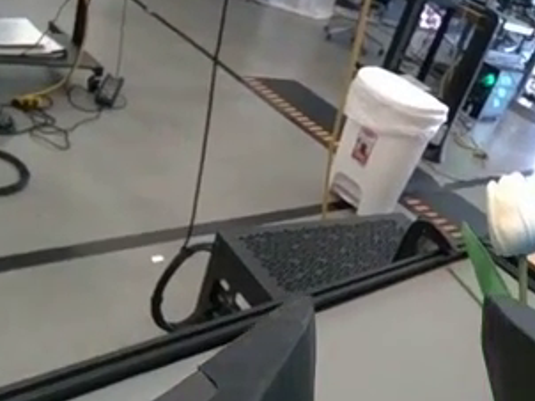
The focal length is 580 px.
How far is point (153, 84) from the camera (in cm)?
313.5
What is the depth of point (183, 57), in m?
3.63
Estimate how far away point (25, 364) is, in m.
1.42
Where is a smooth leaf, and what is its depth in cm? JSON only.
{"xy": [491, 277], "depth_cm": 31.4}
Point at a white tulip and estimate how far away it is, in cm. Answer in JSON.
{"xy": [519, 224], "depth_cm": 30.7}
